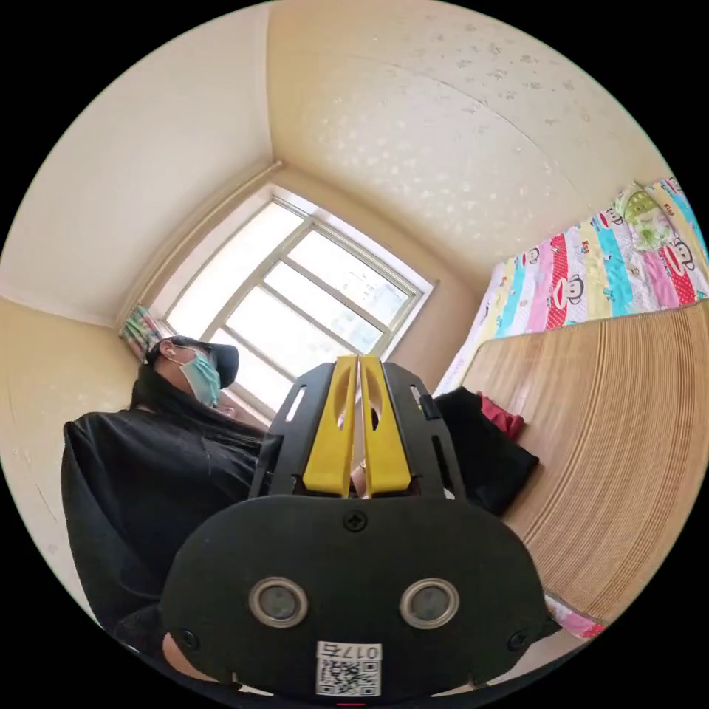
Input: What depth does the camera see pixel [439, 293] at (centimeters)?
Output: 178.8 centimeters
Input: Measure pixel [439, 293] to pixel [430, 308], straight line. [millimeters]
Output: 190 millimeters
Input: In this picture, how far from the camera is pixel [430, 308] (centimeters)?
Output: 178.2 centimeters
